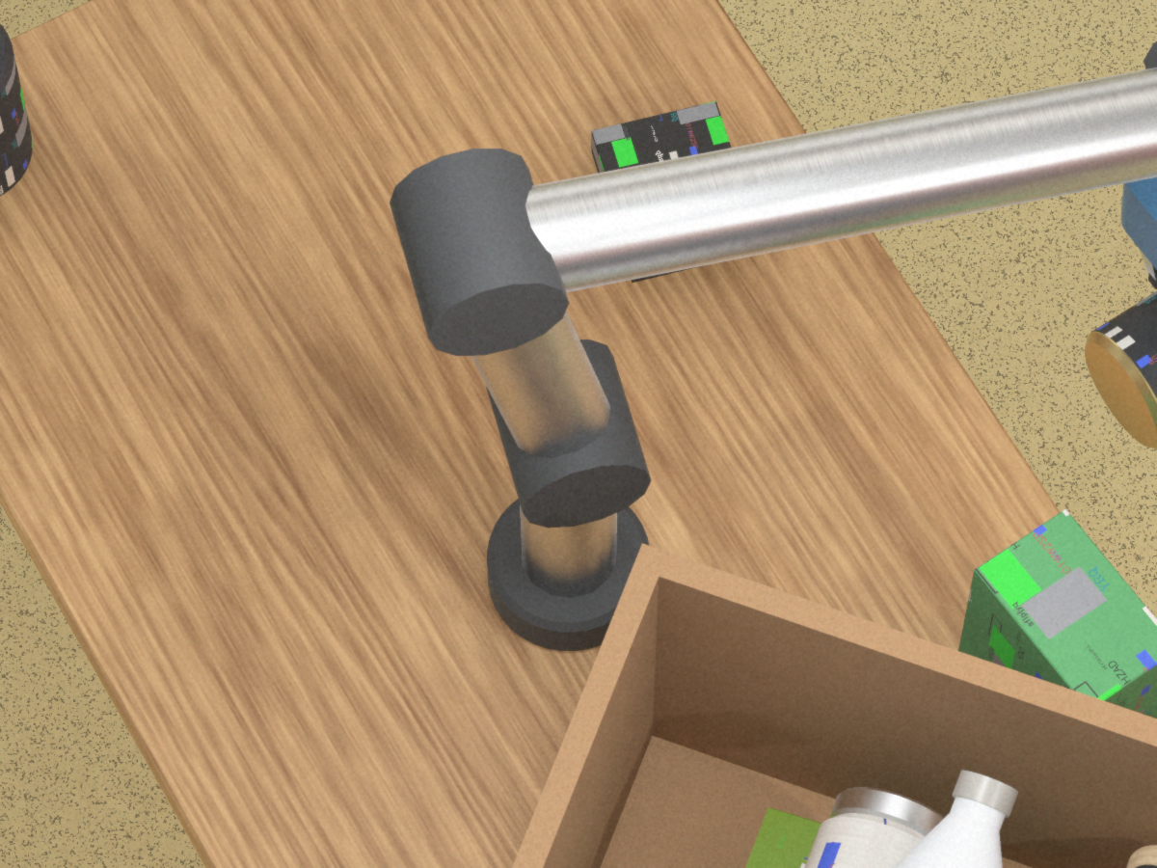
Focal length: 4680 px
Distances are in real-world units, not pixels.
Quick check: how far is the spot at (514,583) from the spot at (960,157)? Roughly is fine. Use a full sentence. The distance from the spot at (514,583) to the spot at (960,157) is 0.4 m.
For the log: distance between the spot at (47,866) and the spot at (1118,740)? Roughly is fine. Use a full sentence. The real-world distance between the spot at (47,866) and the spot at (1118,740) is approximately 1.1 m.
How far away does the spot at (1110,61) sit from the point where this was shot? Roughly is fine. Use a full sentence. From the lens, the spot at (1110,61) is about 3.5 m away.
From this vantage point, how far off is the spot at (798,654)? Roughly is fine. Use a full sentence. The picture puts the spot at (798,654) at a depth of 2.4 m.
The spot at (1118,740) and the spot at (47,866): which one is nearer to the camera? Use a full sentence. Of the spot at (1118,740) and the spot at (47,866), the lower depth value goes to the spot at (1118,740).
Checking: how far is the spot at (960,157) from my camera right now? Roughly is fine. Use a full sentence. Seen from the camera, the spot at (960,157) lies at a depth of 2.2 m.
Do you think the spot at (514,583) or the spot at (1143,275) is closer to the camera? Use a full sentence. Between the spot at (514,583) and the spot at (1143,275), the lens is nearest to the spot at (514,583).
